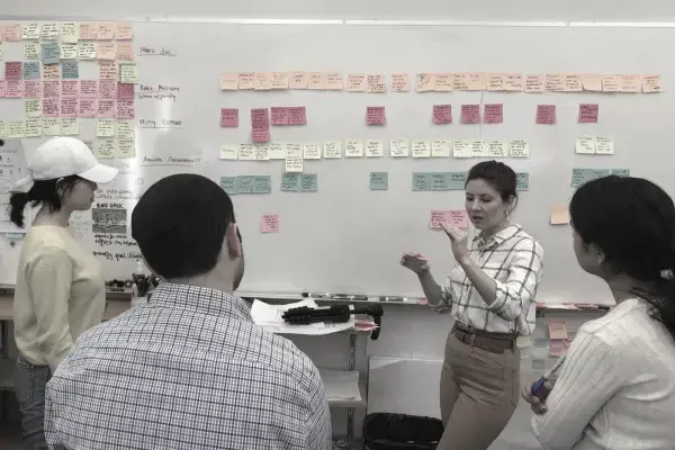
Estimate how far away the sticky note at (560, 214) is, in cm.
260.2
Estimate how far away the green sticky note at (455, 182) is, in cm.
260.5
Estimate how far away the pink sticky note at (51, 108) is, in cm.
267.2
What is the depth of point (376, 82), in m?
2.578
